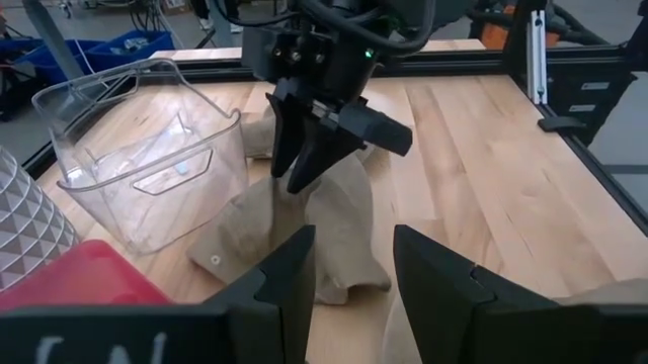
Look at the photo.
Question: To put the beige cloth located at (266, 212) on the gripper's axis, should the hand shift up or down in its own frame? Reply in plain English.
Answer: Move down.

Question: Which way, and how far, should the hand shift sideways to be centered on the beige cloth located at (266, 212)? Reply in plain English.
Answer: From here, 0.069 m to the left.

